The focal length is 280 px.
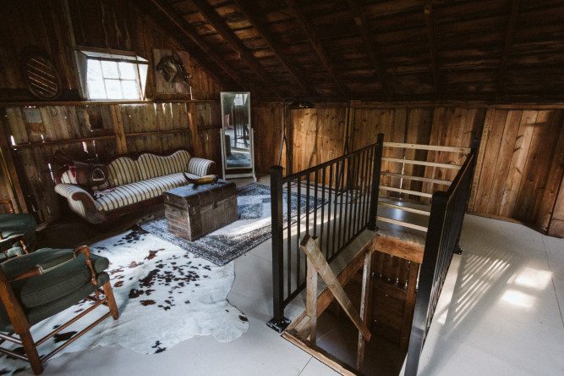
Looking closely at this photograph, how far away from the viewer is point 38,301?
5.82ft

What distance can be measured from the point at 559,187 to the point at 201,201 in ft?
14.6

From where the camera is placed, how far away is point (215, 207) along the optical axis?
370 centimetres

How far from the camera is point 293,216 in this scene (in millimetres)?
4141

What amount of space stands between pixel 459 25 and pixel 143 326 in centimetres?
427

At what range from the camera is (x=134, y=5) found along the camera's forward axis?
4.70 metres

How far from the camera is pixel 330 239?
3314mm

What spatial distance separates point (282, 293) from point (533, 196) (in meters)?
3.94

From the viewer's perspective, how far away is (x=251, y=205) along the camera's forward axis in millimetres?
4656

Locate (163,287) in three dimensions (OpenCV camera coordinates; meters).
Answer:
(-1.13, 0.95, 2.64)

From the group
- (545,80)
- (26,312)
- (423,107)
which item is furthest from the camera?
(423,107)

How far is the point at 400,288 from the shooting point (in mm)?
4480

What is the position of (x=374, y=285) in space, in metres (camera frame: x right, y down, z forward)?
(1.58, 1.67, 4.73)

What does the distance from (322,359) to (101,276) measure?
1.73 metres

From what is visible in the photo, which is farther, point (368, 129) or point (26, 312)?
point (368, 129)

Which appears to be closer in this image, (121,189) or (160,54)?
(121,189)

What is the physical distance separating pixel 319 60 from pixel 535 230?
3.91m

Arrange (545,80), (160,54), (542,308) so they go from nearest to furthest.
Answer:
(542,308) < (545,80) < (160,54)

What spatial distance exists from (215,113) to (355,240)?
446 centimetres

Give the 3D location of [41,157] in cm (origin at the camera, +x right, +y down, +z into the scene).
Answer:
(-345, -43, 396)

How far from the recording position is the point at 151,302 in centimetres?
243

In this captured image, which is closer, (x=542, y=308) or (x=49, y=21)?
(x=542, y=308)

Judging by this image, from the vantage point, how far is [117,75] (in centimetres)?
478
